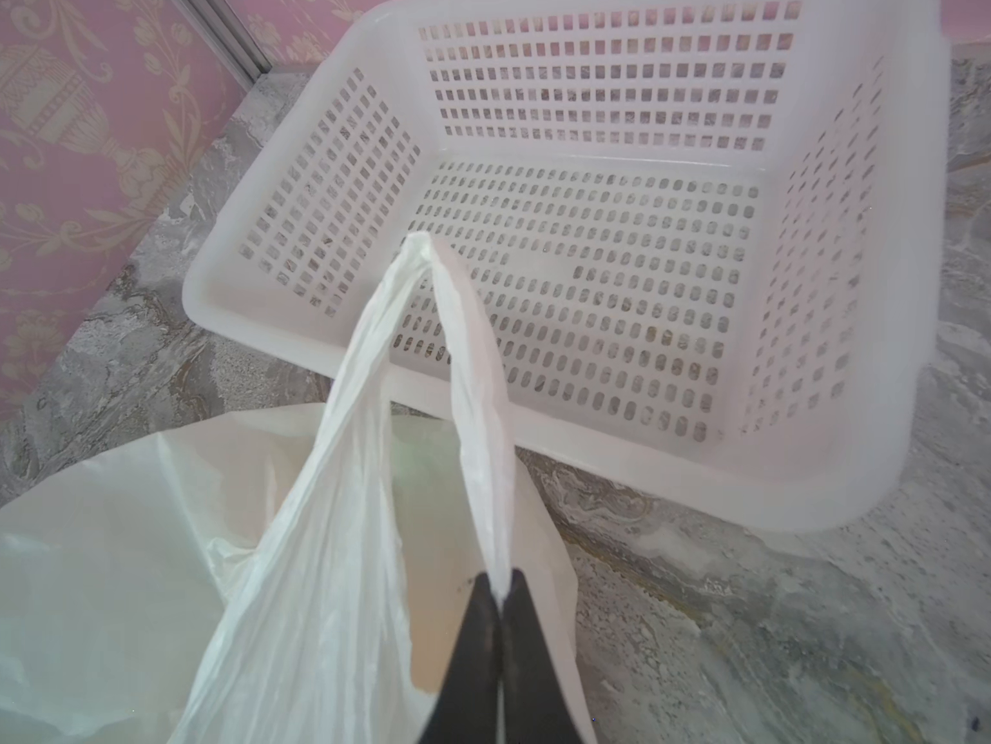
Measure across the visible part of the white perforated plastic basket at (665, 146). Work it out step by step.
Actual span ≈ 35.3 cm
Opposite edges: (217, 223), (940, 253)
Apparent span = sqrt((940 - 217)^2 + (253 - 223)^2) = 724 px
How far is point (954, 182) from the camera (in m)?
0.257
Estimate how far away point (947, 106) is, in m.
0.166
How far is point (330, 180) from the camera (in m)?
0.321
